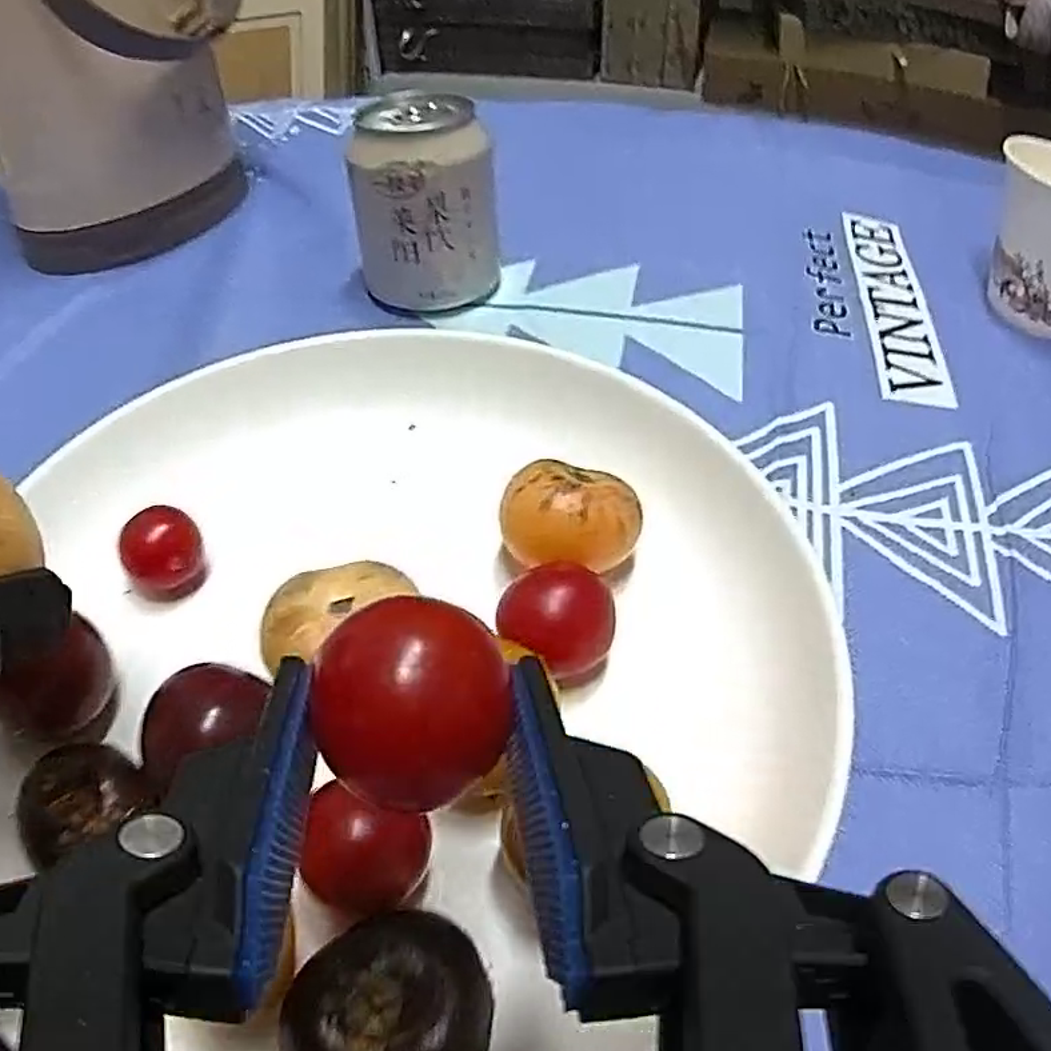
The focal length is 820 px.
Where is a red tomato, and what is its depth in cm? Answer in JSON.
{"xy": [414, 704], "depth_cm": 10.1}
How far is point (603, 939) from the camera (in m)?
0.067
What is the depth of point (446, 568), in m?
0.250
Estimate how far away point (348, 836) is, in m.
0.162
